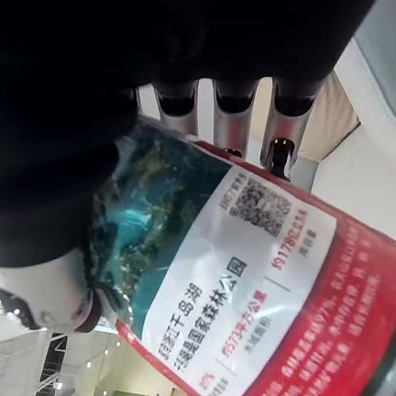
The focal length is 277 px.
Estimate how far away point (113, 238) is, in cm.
7.4
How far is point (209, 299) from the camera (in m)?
0.07
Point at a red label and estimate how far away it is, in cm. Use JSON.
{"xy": [282, 302], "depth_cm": 6.3}
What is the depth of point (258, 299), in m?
0.06
